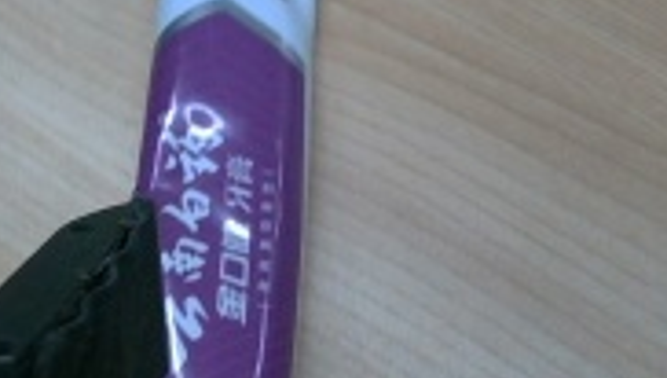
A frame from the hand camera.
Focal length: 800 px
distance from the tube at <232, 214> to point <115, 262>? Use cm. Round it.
About 8 cm, straight-line.
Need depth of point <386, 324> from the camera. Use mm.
Roughly 172 mm.
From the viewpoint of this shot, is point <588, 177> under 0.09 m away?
No.
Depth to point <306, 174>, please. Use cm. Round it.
Around 18 cm.
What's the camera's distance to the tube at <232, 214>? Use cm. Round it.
It's 16 cm away.
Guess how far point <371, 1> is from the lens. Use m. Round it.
Maybe 0.21 m.
